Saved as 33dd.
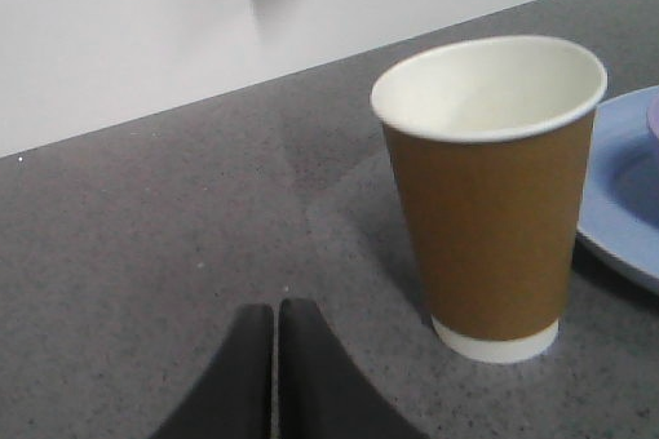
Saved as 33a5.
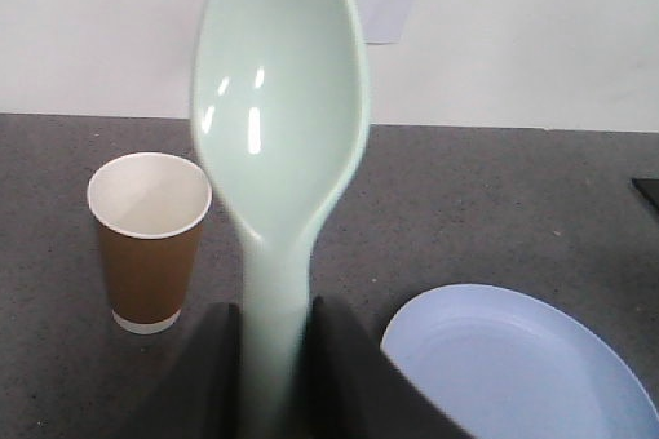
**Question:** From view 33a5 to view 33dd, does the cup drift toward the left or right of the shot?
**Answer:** Right.

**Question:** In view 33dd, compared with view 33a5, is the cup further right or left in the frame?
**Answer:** Right.

